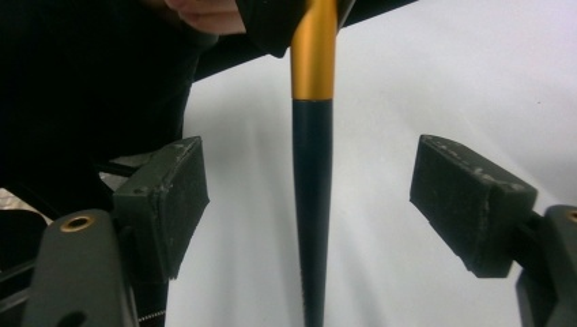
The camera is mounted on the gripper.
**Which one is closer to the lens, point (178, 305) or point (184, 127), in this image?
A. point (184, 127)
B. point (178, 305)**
B

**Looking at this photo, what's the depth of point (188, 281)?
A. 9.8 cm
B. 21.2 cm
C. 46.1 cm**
B

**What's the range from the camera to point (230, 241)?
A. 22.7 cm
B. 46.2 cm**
A

